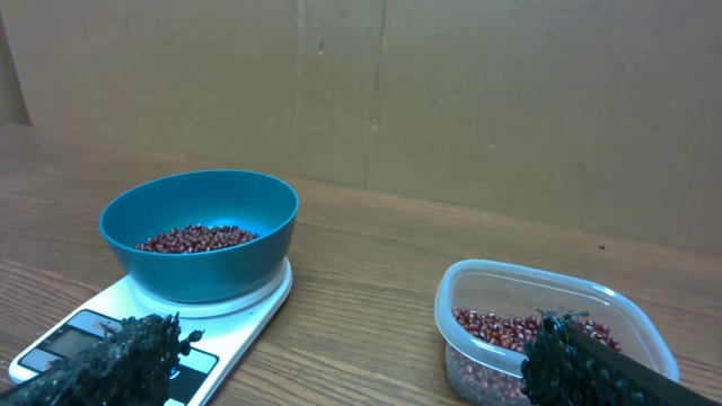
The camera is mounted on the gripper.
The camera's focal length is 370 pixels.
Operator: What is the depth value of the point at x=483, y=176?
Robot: That's 593 millimetres.
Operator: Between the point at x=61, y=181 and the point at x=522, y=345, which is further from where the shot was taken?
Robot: The point at x=61, y=181 sits farther back.
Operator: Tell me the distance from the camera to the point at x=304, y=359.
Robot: Roughly 313 millimetres from the viewpoint.
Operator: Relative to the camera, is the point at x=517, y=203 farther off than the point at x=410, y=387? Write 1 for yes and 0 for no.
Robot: 1
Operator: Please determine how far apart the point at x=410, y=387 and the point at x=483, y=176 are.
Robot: I get 388 millimetres.
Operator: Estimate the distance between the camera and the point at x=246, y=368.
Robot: That's 300 millimetres.
